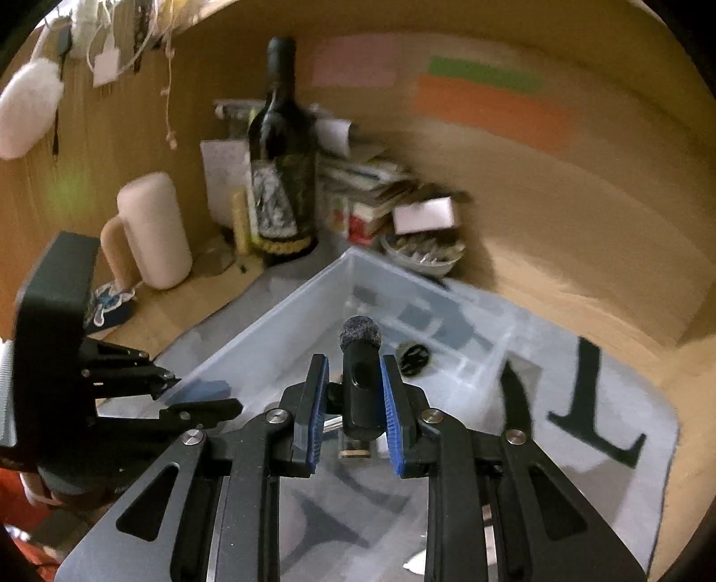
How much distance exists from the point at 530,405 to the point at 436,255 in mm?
200

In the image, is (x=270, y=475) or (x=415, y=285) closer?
(x=270, y=475)

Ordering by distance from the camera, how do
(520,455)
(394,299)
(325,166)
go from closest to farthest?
(520,455), (394,299), (325,166)

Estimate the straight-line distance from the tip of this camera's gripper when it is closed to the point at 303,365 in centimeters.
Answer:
12.7

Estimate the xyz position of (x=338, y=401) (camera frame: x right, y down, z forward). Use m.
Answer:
(-0.005, 0.041, 0.105)

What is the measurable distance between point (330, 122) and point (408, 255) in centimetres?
17.8

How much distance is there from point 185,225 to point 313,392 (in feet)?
1.290

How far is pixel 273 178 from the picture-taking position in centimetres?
25.0

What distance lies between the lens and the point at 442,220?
30.0cm

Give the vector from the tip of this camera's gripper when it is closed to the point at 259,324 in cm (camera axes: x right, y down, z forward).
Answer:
(-6.5, -1.8, 5.6)

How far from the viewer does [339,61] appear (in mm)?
305

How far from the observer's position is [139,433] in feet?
0.329

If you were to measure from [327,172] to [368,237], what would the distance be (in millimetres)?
97

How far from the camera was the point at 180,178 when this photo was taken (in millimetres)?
318

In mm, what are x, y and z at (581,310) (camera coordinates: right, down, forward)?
(332, 20, 297)

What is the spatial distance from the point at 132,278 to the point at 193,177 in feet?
0.573

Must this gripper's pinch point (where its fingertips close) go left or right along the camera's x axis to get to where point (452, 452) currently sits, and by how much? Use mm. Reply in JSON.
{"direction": "right", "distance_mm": 25}

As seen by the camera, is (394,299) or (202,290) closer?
(394,299)

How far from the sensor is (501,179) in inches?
11.45

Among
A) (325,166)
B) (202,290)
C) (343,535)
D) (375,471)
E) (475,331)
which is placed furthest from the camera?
(202,290)

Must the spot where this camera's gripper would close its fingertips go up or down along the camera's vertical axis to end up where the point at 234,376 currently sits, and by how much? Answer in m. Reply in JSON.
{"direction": "down", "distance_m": 0.021}

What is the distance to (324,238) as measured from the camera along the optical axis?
0.342 meters

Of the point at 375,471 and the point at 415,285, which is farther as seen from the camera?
the point at 415,285

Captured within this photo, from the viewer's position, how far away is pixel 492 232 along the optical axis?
0.335 m

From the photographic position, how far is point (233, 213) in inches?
13.80

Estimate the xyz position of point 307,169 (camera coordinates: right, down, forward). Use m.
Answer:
(-0.045, -0.131, 0.261)

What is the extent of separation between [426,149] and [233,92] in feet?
1.012
